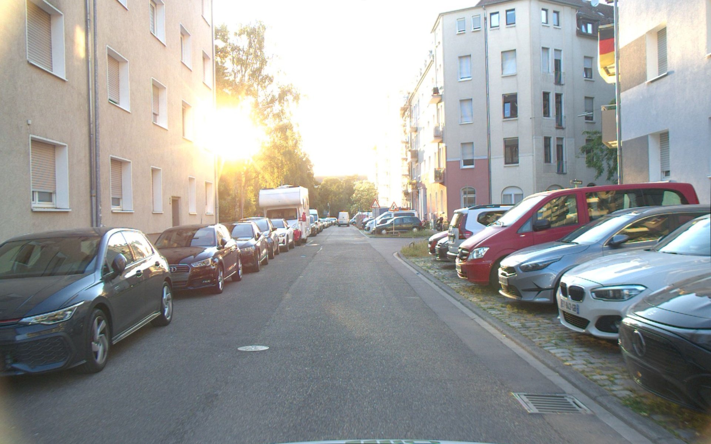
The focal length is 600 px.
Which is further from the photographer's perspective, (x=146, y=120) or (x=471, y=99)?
(x=471, y=99)

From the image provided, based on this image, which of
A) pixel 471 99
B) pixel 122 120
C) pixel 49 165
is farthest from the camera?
pixel 471 99

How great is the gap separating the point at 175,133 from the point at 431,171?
32428 mm

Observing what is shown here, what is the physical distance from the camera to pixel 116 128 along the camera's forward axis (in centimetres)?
1797

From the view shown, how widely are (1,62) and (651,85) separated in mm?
16310

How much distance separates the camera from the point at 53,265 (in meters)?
6.28

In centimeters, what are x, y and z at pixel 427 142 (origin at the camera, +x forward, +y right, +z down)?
(6299, 692, -763)

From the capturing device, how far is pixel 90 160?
52.5ft

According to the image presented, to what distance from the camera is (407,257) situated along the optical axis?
2093 centimetres

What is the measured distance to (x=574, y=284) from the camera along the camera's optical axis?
7.15m

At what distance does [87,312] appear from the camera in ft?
19.0

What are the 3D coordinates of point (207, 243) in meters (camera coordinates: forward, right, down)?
(12.70, -3.26, 0.50)

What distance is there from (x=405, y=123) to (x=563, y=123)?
2973cm

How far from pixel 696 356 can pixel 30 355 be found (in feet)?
17.7

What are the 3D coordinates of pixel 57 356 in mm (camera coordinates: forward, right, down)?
(5378, -2728, 1185)

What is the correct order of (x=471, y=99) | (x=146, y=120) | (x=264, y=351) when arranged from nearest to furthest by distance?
(x=264, y=351) < (x=146, y=120) < (x=471, y=99)

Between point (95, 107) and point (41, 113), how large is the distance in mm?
2938

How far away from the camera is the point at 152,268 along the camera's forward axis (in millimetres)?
7978

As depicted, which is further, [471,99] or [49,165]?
[471,99]

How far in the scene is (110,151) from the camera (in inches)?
686

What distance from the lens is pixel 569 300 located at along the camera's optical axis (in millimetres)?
7204

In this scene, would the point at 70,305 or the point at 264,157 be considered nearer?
the point at 70,305

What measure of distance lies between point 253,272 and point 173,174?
9.33m
